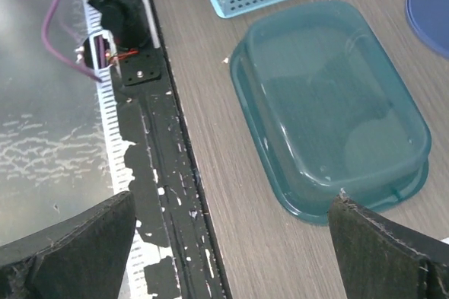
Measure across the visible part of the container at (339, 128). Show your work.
Actual size ≈ 23.5 cm
Edge pixels: (254, 140), (403, 83)
Apparent size = √((403 - 254)² + (140 - 83)²) = 160 px
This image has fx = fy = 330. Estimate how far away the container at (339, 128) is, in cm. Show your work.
Depth = focal length × actual size / apparent size = 330 × 23.5 / 160 = 48.5 cm
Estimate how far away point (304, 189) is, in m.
0.448
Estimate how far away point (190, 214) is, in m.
0.505
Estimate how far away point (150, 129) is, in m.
0.558
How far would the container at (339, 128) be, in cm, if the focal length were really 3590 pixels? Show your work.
Depth = focal length × actual size / apparent size = 3590 × 23.5 / 160 = 527.3 cm
